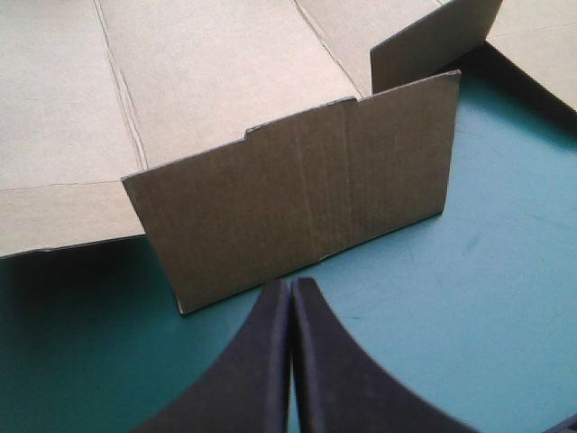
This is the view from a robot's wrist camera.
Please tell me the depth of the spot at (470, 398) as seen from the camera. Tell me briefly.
About 22.1 cm.
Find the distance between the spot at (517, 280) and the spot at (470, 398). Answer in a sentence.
The distance is about 7.3 cm.
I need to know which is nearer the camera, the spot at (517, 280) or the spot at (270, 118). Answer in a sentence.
I'd say the spot at (517, 280).
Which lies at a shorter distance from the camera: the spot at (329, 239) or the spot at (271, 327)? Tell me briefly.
The spot at (271, 327).
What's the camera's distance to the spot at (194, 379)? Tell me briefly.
Close to 23.0 cm.
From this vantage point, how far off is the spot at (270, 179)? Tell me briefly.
Somewhere near 21.1 cm.
